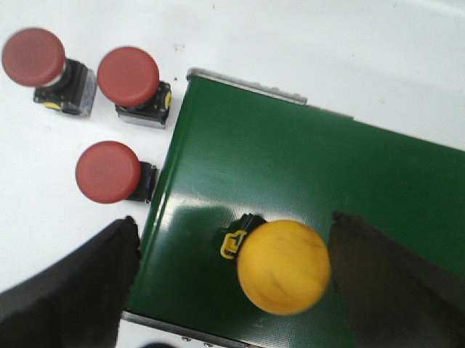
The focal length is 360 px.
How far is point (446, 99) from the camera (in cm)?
31.6
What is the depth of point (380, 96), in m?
0.313
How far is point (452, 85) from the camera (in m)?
0.319
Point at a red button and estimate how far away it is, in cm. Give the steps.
Location: (128, 75)
Edge pixels: (106, 54), (149, 97)
Apparent size = √((149 - 106)² + (97 - 54)²) = 61 px
Actual size ≈ 3.8 cm
Depth = focal length × actual size / apparent size = 360 × 3.8 / 61 = 22.4 cm
